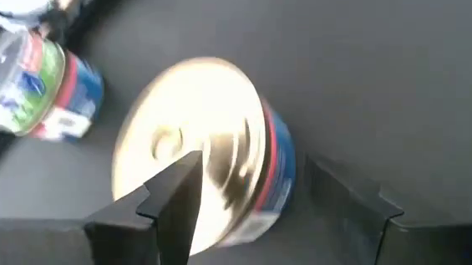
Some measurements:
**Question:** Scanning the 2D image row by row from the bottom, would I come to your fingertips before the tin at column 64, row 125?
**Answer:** yes

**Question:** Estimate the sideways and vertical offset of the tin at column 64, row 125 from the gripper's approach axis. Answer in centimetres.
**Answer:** left by 15.7, down by 3.3

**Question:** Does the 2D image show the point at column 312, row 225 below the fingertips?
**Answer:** yes

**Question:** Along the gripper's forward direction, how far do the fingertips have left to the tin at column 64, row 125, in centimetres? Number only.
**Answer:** 12.3

